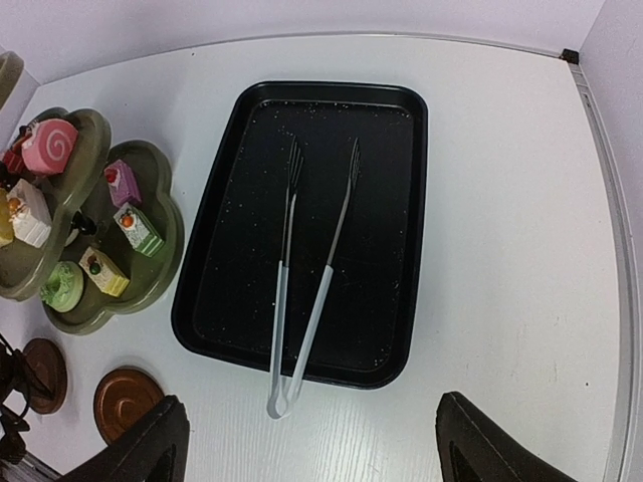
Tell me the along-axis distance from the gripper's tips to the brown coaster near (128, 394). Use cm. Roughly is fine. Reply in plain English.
The approach-axis offset between the TCP and the brown coaster near (128, 394) is 16 centimetres.

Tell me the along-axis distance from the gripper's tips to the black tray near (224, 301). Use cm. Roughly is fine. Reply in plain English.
The approach-axis offset between the TCP and the black tray near (224, 301) is 23 centimetres.

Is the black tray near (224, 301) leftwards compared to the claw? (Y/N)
Y

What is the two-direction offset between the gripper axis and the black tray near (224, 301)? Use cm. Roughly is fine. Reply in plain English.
The in-plane displacement from the gripper axis to the black tray near (224, 301) amounts to 9 centimetres to the left and 13 centimetres down.

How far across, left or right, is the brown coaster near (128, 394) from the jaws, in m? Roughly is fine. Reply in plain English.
Lining my fingers up with the brown coaster near (128, 394) takes a sideways move of 0.21 metres to the left.

